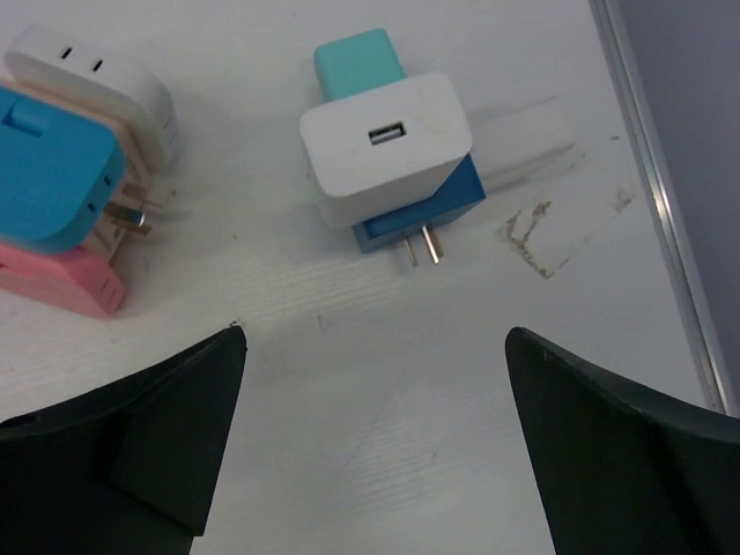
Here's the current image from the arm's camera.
1. Passing an item from the spot of the blue socket block near (63, 161) to the spot of the teal block near (355, 64), which image direction does it move: left or right?
right
2. If I tell someone standing where the camera is to look left of the blue socket block near (63, 161) to find the teal block near (355, 64), is that correct advice?
no
